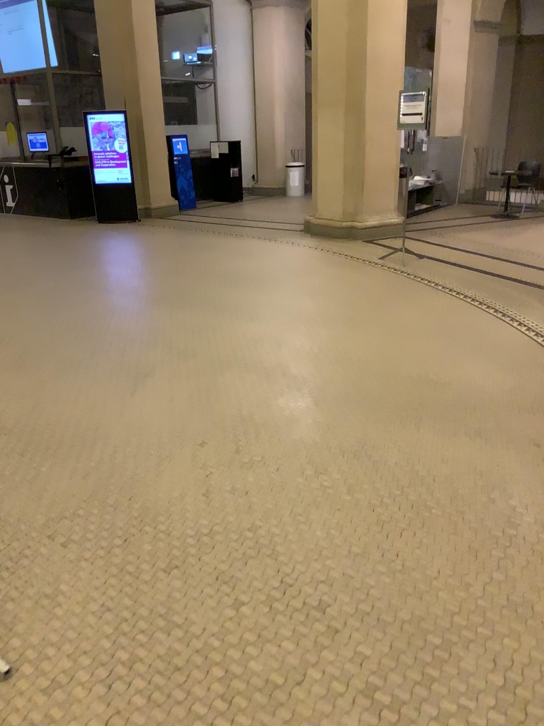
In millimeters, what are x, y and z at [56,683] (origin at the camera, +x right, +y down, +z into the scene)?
(-614, 941, 1724)

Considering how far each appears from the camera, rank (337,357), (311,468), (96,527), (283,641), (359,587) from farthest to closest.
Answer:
(337,357) → (311,468) → (96,527) → (359,587) → (283,641)

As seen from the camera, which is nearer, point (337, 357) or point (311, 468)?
point (311, 468)

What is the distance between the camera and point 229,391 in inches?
143

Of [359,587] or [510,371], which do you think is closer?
[359,587]

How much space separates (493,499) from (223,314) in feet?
9.71

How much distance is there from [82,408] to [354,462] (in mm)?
1611

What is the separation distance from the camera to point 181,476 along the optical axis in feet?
9.05

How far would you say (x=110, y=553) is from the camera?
2254 millimetres

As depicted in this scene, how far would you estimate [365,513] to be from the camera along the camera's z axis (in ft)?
8.03

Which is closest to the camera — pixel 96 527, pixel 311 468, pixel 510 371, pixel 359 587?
pixel 359 587

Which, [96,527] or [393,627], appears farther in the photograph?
[96,527]

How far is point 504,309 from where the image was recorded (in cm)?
493

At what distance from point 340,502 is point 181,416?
1.15 metres

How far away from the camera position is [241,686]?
1.70 meters

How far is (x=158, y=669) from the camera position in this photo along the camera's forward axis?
1.76 m

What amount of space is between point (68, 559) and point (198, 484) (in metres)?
0.65

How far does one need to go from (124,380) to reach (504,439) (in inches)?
89.2

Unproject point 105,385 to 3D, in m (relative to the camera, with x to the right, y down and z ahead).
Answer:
(-1.03, 0.19, 3.75)

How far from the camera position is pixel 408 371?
380 centimetres

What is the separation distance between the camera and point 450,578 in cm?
208

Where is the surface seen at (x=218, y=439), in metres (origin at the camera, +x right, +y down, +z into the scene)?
(-0.27, 0.43, 3.08)

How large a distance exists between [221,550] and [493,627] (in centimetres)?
97
